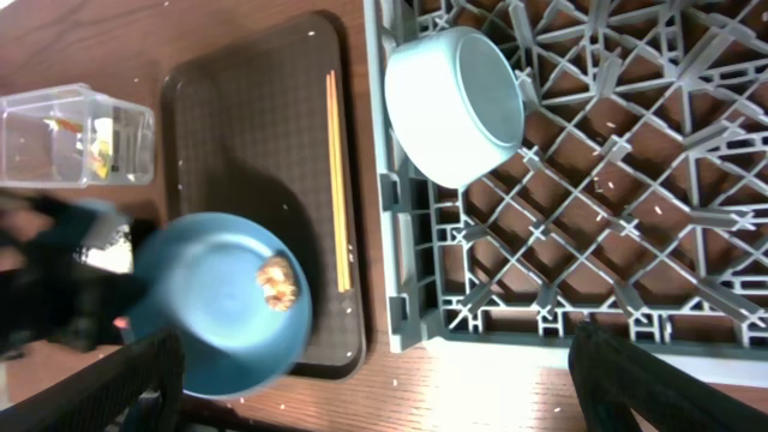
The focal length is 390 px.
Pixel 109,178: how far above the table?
0.069 m
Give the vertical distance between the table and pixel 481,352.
0.026 m
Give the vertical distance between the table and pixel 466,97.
0.129 m
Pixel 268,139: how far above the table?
0.000 m
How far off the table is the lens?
0.368 m
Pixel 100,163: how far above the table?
0.080 m
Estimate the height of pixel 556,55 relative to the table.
0.016 m
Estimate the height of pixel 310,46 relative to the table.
0.000 m
